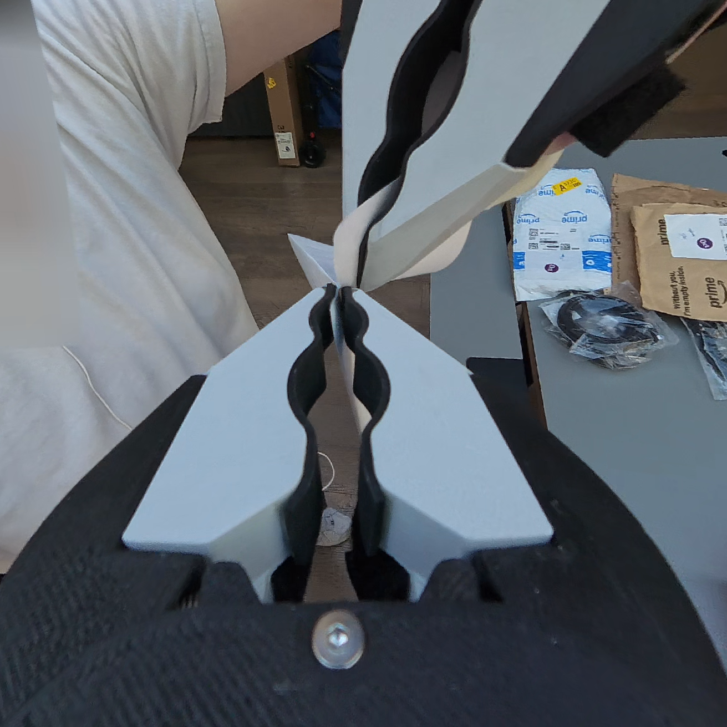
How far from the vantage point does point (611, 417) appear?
2.325 ft

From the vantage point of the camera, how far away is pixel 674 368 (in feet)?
2.448

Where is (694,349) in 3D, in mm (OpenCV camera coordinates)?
(544, -28, 763)

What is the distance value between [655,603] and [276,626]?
0.157 feet

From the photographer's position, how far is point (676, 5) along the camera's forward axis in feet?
0.245

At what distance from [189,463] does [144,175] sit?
0.366 meters

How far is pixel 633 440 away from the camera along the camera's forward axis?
687mm

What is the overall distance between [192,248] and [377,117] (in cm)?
33.2

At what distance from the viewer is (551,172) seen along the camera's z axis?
3.031ft

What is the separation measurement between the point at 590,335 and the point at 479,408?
2.423 ft

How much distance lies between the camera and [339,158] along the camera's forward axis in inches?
107.40

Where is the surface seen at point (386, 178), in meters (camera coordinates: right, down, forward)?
(0.006, -0.056, 0.130)

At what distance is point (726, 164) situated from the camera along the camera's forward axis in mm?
1030

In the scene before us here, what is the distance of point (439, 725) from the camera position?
0.155ft

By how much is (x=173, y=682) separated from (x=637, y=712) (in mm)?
47

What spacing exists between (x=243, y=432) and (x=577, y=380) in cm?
76.0

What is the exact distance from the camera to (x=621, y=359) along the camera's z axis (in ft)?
2.398

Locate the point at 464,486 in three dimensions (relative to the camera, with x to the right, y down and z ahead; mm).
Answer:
(16, 19, 74)
